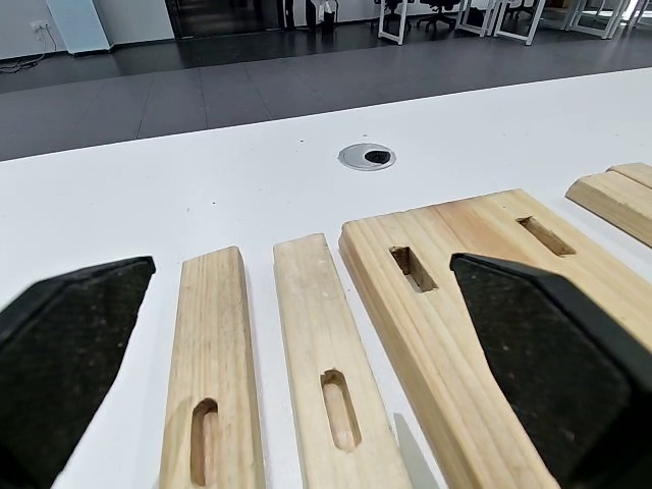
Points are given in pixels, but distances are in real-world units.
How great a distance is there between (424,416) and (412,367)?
21 millimetres

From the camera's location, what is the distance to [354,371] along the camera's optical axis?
144mm

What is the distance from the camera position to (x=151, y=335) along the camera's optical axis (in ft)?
0.584

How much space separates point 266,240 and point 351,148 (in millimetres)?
179

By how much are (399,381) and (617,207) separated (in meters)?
0.231

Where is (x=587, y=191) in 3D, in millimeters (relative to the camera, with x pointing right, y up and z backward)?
(220, 54, -256)

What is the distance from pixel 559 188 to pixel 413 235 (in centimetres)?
18.7

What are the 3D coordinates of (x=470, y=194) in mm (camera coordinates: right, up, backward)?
(137, 57, -284)

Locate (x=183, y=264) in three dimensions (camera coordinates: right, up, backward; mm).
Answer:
(-93, -5, -209)

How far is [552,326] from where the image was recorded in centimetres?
5.9

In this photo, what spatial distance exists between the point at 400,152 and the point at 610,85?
0.437 m

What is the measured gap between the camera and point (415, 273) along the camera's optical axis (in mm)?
194

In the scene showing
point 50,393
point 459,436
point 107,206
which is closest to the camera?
point 50,393

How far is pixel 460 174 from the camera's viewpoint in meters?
0.309

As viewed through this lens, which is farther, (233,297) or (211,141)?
(211,141)

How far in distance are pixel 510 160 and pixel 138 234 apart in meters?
0.367

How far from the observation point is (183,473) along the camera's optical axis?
12.2 centimetres

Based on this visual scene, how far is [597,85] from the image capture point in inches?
19.35

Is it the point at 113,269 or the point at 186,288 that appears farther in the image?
the point at 186,288

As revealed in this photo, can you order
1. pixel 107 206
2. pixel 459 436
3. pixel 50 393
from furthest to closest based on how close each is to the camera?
pixel 107 206
pixel 459 436
pixel 50 393

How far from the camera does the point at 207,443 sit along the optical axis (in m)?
0.134

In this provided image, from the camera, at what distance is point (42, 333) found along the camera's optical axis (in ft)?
0.187

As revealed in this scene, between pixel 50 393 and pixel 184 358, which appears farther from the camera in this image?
pixel 184 358
